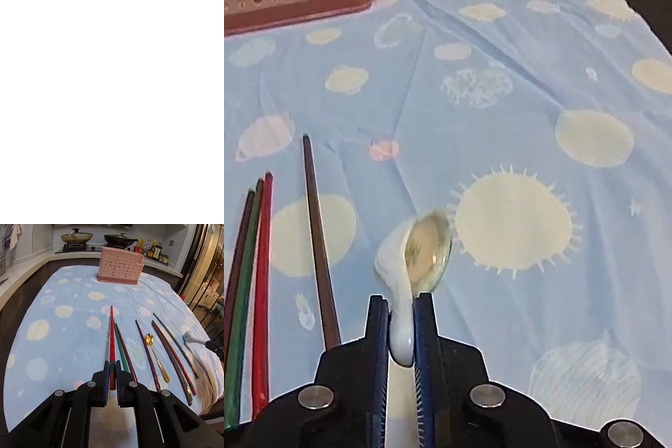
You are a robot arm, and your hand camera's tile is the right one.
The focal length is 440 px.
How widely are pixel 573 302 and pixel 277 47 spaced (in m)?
0.341

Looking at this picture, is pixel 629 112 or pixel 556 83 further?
pixel 556 83

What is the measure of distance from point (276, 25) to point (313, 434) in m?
0.440

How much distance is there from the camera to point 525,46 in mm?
345

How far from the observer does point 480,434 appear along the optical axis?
0.068 metres

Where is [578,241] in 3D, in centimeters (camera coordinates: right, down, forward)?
(6.7, 0.9, 22.0)

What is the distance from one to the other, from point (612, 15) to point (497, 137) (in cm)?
23.9

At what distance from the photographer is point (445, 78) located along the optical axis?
1.038 ft

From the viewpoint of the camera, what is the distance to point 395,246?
0.578 feet

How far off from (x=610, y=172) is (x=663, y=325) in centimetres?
9.9

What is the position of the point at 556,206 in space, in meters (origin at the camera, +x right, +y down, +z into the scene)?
(0.058, -0.009, 0.235)

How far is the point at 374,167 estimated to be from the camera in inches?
10.19

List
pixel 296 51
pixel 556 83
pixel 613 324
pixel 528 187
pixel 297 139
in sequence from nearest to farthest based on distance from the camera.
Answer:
pixel 613 324, pixel 528 187, pixel 297 139, pixel 556 83, pixel 296 51

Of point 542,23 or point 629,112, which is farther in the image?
point 542,23

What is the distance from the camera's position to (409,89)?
0.310 m

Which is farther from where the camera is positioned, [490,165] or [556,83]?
[556,83]

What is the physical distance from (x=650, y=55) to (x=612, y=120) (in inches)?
4.73

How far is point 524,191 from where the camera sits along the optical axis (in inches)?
9.57

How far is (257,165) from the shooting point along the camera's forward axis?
0.870 feet

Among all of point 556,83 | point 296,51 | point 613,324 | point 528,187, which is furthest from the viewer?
point 296,51

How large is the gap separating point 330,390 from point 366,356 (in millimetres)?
14

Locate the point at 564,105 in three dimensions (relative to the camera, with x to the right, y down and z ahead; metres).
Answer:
(0.081, -0.080, 0.291)

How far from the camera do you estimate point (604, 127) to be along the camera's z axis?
0.903 ft
